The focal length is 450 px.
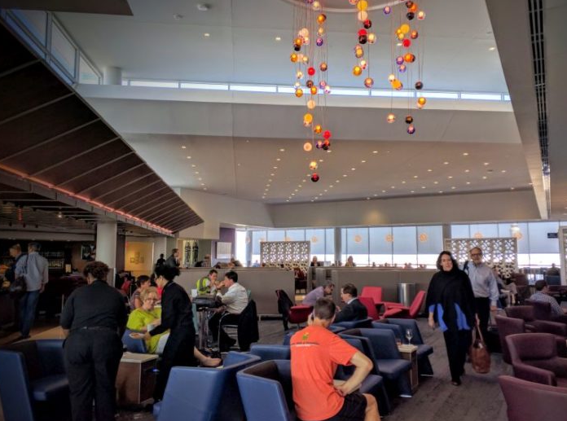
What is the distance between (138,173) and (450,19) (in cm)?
719

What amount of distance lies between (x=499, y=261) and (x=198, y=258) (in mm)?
14233

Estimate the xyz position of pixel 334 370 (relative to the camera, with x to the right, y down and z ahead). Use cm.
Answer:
(34, 106, 295)

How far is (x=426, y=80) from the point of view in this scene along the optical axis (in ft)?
41.8

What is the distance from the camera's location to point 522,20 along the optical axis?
12.8 ft

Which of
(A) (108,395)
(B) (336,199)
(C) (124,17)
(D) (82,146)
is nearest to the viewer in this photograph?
(A) (108,395)

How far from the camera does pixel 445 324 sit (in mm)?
5397

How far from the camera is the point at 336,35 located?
10.2 meters

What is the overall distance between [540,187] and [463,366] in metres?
9.78

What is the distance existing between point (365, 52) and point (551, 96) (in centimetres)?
630

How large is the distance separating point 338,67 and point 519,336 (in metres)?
9.16

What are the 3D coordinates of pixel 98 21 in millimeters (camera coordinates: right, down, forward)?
(-3990, -4069, 9685)

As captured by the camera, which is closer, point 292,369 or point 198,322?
point 292,369

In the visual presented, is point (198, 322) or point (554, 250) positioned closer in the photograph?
point (198, 322)

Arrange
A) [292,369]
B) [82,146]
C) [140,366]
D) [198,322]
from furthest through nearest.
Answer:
[198,322]
[82,146]
[140,366]
[292,369]

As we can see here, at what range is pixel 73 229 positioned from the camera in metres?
15.0

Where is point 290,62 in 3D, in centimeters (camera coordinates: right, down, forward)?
(18, -390, 1179)

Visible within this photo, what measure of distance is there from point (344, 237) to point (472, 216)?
7728 millimetres

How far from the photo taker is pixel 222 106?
37.5ft

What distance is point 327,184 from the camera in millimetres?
19870

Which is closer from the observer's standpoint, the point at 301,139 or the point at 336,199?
the point at 301,139

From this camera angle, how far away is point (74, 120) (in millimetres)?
5614

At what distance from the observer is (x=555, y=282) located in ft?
62.5
